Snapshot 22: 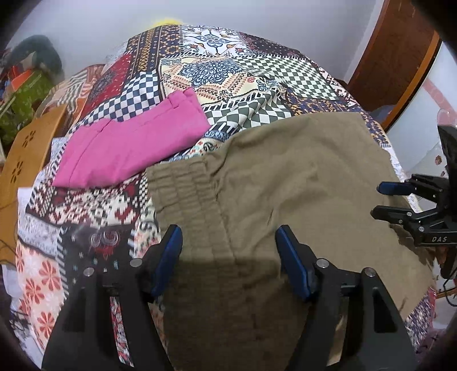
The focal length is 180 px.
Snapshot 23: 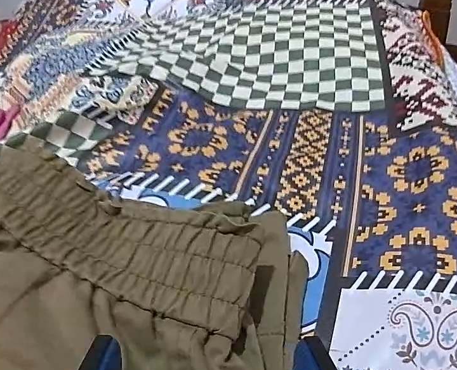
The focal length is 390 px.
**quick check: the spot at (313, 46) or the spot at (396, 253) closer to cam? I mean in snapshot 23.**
Of the spot at (313, 46) and the spot at (396, 253), the lower depth value goes to the spot at (396, 253).

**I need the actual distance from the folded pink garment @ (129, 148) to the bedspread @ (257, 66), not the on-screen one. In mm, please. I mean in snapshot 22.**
The distance of the folded pink garment @ (129, 148) from the bedspread @ (257, 66) is about 372mm.

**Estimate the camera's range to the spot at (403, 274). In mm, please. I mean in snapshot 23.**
The spot at (403, 274) has a depth from the camera of 188mm.

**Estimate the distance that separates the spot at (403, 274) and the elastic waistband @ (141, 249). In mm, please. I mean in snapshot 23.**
The spot at (403, 274) and the elastic waistband @ (141, 249) are 134mm apart.

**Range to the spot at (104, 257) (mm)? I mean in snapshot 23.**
Relative to the camera, the spot at (104, 257) sits at a depth of 171mm.

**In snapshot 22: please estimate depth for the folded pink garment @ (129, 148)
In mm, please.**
The camera is separated from the folded pink garment @ (129, 148) by 212mm.

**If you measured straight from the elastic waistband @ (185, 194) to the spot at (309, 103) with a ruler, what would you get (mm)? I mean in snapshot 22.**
The real-world distance between the elastic waistband @ (185, 194) and the spot at (309, 103) is approximately 298mm.

